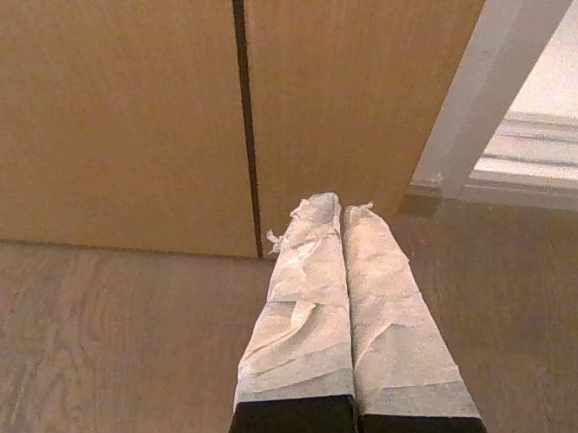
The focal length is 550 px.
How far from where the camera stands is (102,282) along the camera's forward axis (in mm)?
745

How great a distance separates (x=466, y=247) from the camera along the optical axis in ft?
2.563

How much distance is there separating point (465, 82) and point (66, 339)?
0.580 m

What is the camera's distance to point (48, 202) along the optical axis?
637 millimetres

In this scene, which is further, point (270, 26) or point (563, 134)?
point (563, 134)

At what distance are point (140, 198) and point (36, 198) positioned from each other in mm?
128

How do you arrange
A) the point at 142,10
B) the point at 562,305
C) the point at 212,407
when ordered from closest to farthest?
1. the point at 142,10
2. the point at 212,407
3. the point at 562,305

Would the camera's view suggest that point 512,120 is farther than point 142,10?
Yes

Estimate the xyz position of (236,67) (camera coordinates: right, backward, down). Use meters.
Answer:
(-0.039, -0.417, -0.112)

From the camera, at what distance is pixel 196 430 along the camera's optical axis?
2.169 ft

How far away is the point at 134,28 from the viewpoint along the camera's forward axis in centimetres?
39.0

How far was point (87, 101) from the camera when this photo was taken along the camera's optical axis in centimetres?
46.7

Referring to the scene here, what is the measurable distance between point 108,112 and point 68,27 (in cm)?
9.5

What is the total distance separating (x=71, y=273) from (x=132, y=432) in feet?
0.767

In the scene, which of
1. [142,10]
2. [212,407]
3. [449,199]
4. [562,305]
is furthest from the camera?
[449,199]

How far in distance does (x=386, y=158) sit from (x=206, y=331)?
35.5 cm

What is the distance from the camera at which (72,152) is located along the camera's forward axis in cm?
53.8

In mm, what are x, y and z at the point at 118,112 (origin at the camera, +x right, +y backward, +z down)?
(-147, -476, -90)

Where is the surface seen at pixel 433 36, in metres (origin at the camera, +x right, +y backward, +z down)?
(0.099, -0.377, -0.122)

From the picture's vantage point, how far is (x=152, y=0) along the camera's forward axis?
36.7 centimetres

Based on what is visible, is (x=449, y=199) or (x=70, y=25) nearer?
(x=70, y=25)

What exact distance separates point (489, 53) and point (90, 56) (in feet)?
1.228

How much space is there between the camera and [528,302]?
74.5 centimetres
